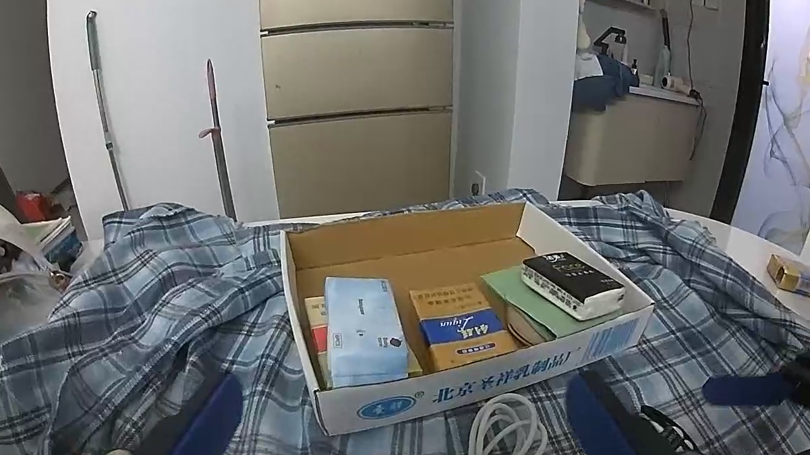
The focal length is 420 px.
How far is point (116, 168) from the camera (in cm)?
135.0
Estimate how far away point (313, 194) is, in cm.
116.2
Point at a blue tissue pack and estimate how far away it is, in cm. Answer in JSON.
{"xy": [365, 338], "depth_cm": 21.3}
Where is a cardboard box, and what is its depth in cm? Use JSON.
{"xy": [447, 247], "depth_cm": 39.5}
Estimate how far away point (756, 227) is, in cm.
147.3
